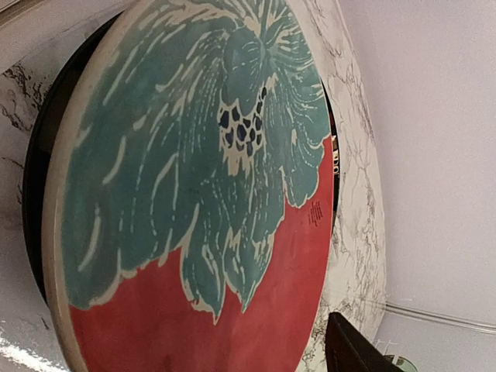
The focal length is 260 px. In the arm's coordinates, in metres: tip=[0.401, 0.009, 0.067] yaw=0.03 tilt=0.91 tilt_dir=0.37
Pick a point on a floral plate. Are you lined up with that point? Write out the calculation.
Floral plate: at (194, 178)
Spot straight below the gripper: (167, 278)
Offset right in the picture ≈ 0.011 m
Offset up in the picture ≈ 0.055 m
Picture right, in the arm's axes = (cos(yaw), sin(yaw)) = (cos(0.03), sin(0.03)) = (1.000, 0.030)
Picture up, in the arm's axes = (-sin(yaw), cos(yaw)) = (-0.030, 1.000)
Move = offset right × picture right + offset up × picture up = 0.011 × (1.000, 0.030) + 0.055 × (-0.030, 1.000) = (0.009, 0.055) m
Goal = tip + move = (0.401, 0.009) + (0.009, 0.055) = (0.410, 0.064) m
Length of the move = √(0.009² + 0.055²) = 0.056 m
Lined up (within 0.02 m)? 0.056 ≥ 0.02, so no
